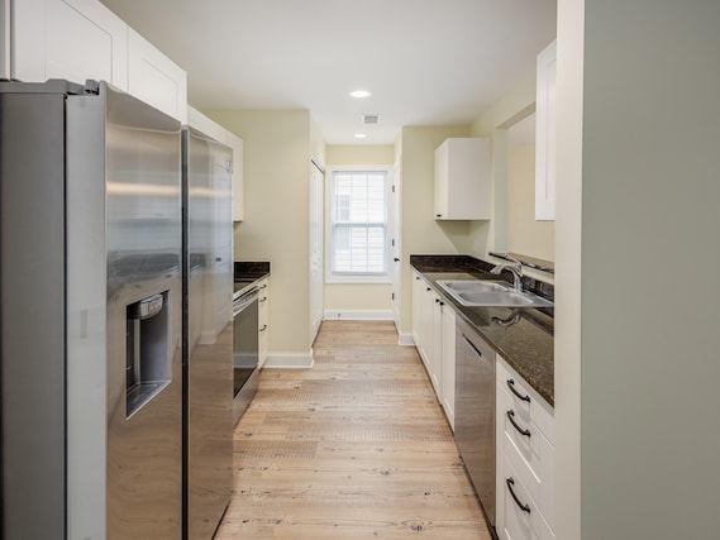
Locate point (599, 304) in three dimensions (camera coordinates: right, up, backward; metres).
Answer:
(0.58, -0.08, -1.15)

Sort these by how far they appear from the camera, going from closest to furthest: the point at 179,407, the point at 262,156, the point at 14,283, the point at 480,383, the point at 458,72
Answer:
the point at 14,283
the point at 179,407
the point at 480,383
the point at 458,72
the point at 262,156

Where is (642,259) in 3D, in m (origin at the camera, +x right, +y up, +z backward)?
(0.68, 0.02, -1.15)

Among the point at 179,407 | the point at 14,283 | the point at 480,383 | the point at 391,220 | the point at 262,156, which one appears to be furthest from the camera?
the point at 391,220

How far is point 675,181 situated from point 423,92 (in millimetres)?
3101

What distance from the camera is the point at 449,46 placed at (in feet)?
9.56

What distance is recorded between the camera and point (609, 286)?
1152 mm

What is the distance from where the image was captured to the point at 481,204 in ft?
15.2

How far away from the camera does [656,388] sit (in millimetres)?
1166

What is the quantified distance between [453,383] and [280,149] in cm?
276

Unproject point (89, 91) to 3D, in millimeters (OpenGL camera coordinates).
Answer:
(-653, 430, -1136)

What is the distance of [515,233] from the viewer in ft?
20.4

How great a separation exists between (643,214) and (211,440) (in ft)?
5.84

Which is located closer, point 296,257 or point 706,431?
point 706,431

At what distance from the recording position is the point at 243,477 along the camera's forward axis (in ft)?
8.56

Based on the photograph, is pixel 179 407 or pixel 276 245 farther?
pixel 276 245

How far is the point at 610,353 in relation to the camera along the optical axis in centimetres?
116

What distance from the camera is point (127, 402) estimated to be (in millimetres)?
1336

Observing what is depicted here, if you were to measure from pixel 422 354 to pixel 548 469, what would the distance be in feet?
10.6

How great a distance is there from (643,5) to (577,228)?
535mm

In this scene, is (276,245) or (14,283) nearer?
(14,283)

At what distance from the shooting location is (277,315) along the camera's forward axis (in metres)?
4.61

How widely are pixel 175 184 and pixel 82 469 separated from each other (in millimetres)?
877
